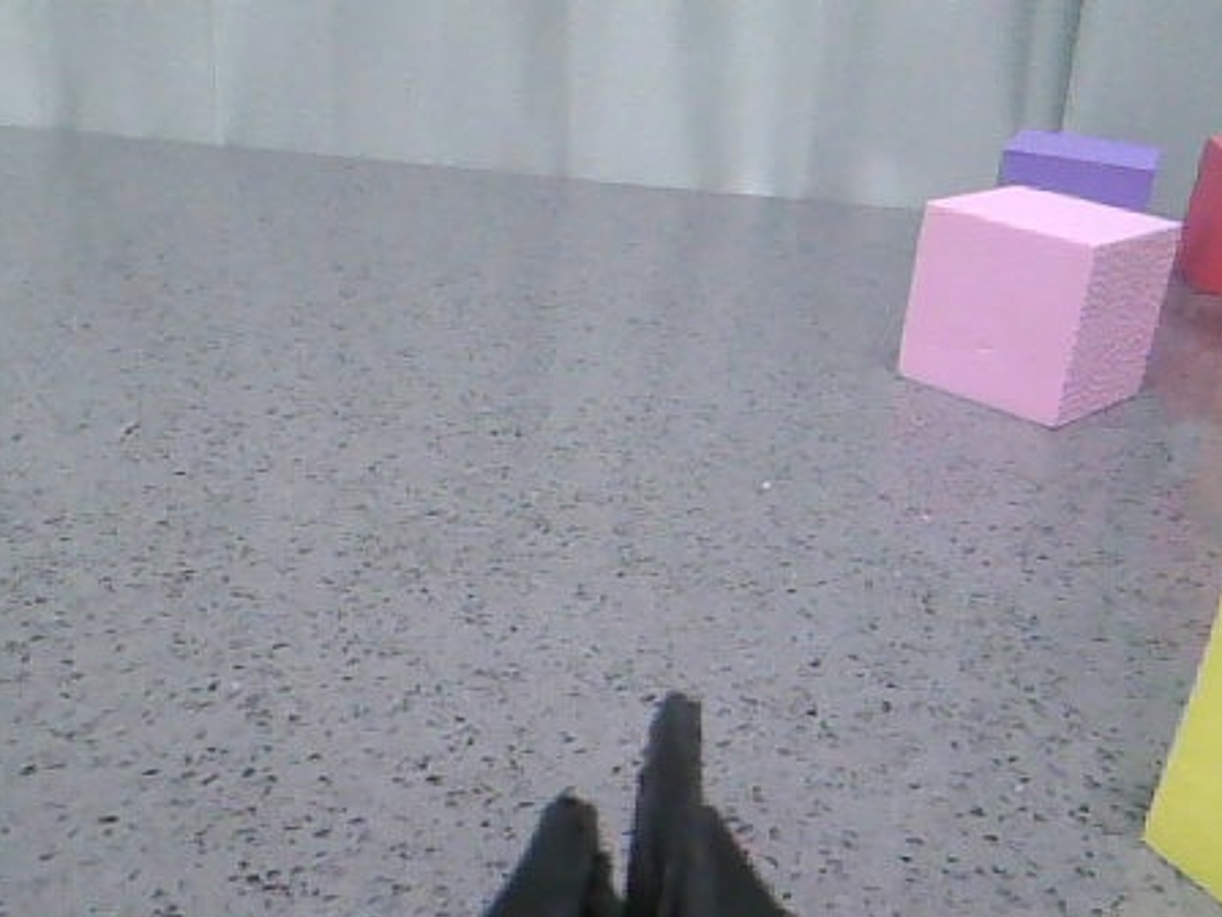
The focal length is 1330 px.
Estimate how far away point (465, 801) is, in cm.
23.9
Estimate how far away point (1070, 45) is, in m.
0.701
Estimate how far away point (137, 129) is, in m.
0.718
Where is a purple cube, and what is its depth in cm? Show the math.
Position in the image: (1100, 170)
Edges: (1006, 151), (1153, 179)
Apparent span = sqrt((1153 - 1006)**2 + (179 - 151)**2) = 150 px
Real span ~ 5.9 cm
Depth = focal length * real span / apparent span = 1330 * 5.9 / 150 = 52.3 cm
